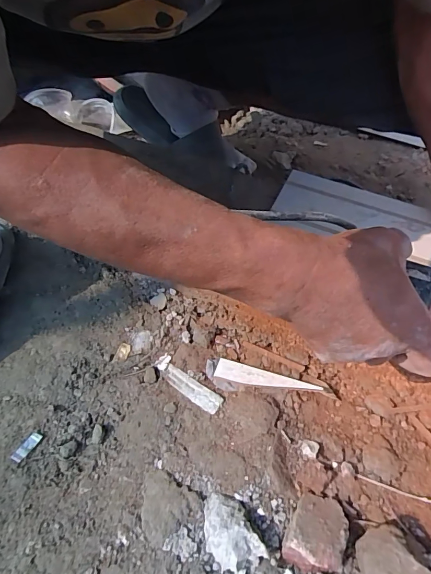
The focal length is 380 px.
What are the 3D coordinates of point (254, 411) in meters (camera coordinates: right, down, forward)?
(0.039, 0.126, 0.390)

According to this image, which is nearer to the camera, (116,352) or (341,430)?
(341,430)

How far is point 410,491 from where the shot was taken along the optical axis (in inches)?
14.04

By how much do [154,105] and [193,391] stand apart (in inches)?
17.43

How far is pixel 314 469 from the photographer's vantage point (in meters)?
0.358

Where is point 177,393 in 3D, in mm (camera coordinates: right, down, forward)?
(-41, 116, 414)

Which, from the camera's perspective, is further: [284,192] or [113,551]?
[284,192]

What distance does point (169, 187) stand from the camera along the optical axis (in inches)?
8.81

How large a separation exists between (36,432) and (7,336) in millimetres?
124

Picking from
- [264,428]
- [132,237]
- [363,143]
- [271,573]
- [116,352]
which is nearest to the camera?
[132,237]

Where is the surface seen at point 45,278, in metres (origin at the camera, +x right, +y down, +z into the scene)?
(-0.222, -0.011, 0.492)

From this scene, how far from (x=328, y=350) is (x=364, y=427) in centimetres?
18.6

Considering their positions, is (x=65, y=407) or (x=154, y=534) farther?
(x=65, y=407)

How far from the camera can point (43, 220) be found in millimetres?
211

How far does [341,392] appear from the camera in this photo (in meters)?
0.423

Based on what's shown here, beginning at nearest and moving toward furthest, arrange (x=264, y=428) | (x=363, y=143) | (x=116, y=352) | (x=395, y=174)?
(x=264, y=428)
(x=116, y=352)
(x=395, y=174)
(x=363, y=143)

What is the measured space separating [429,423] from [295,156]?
1.611ft

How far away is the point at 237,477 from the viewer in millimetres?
349

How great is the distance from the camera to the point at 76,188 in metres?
0.206

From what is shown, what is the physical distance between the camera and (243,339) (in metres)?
0.447

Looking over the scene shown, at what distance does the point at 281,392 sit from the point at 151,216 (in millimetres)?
272

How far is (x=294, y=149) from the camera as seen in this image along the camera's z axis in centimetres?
73.5

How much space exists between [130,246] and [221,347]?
25.2cm
